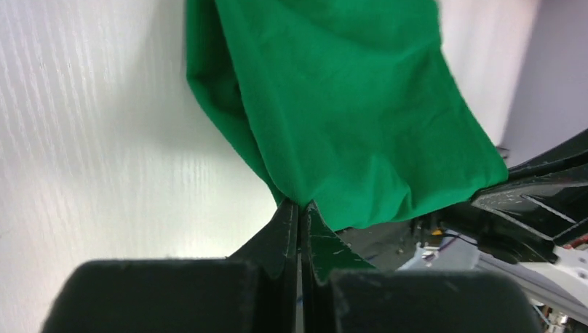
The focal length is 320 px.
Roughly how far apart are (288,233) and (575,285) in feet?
1.57

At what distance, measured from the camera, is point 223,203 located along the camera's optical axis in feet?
0.77

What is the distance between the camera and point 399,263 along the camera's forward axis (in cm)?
46.5

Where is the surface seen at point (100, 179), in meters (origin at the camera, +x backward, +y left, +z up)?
(-0.176, 0.108, -0.007)

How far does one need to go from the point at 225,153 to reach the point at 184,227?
5.9 cm

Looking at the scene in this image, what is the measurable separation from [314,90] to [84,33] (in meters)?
0.13

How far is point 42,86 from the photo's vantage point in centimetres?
14.8

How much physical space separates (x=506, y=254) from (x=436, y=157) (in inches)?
10.71

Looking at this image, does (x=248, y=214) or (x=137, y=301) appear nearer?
(x=137, y=301)

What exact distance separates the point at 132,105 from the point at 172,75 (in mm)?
28

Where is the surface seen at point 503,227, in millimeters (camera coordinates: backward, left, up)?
(-416, -283, -82)

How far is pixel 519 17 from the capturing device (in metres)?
0.51

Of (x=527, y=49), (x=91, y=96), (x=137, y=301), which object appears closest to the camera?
(x=137, y=301)

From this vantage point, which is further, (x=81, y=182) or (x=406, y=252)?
(x=406, y=252)

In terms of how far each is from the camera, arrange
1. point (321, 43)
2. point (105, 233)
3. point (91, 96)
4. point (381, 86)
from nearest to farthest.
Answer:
point (91, 96), point (105, 233), point (321, 43), point (381, 86)

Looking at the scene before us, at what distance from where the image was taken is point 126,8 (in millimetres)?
160

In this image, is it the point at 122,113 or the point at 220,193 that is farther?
the point at 220,193

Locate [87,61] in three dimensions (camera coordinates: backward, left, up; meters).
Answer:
(-0.156, 0.103, 0.052)

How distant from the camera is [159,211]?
0.672 ft

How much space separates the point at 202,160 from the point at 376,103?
140 millimetres

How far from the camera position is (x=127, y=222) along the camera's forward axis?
0.634 feet

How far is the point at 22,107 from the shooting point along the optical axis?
5.73 inches

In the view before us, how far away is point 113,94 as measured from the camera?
168 millimetres
